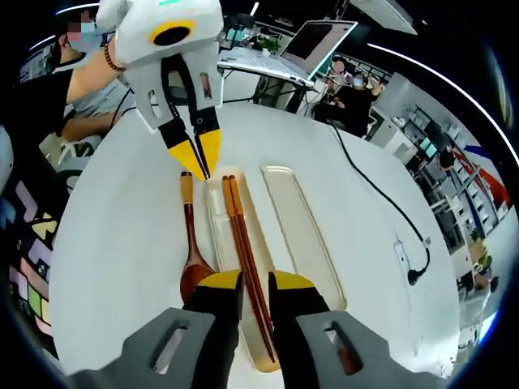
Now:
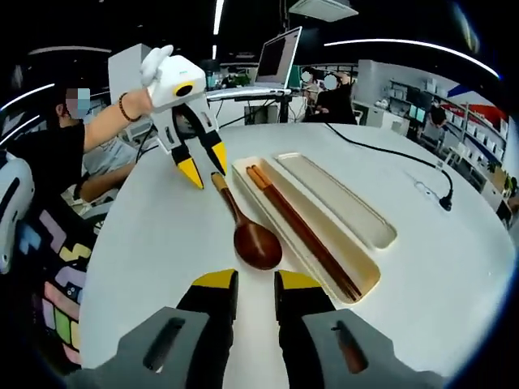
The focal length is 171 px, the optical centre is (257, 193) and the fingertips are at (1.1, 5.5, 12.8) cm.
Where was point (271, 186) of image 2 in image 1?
[239, 216]
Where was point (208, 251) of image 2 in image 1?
[154, 283]
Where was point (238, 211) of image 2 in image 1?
[193, 241]
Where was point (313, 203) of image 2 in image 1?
[270, 254]
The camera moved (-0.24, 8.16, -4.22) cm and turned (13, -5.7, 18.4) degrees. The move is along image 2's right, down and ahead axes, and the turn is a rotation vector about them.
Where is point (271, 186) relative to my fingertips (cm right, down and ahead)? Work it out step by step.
In image 1: (239, 216)
Lens distortion: small
With the camera's turn undone = (239, 216) rotated by (-13, 5.7, -18.4) degrees = (270, 259)
Parallax in y = 259 - 186 = 73 px
Pixels from centre = 259 - 193 = 66 px
Depth = (focal length * move down - pixels from centre * move ahead) / parallax = (171 * 8.16 - 66 * (-4.22)) / 73 = (1395.36 - (-278.52)) / 73 = 1673.88 / 73 = 22.9 cm
Right of the camera = (x - centre x) * depth / focal length = (271 - 257) * 22.9 / 171 = 1.9 cm
Down from the camera = (y - centre y) * depth / focal length = (186 - 193) * 22.9 / 171 = -0.9 cm
Offset = (right, down, depth) - fingertips = (1.9, -0.9, 22.9) - (1.1, 5.5, 12.8) = (0.8, -6.4, 10.1) cm
Would the fingertips close on that exact spot? no
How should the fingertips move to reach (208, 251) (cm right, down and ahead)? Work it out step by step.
In image 1: (154, 283)
Lens distortion: too large to triangulate
Depth by eye: about 15.5 cm
Right of the camera: about -4.7 cm
Down from the camera: about 5.6 cm
Offset = (right, down, depth) - fingertips = (-4.7, 5.6, 15.5) - (1.1, 5.5, 12.8) = (-5.8, 0.1, 2.7) cm
Would the fingertips close on that exact spot? no
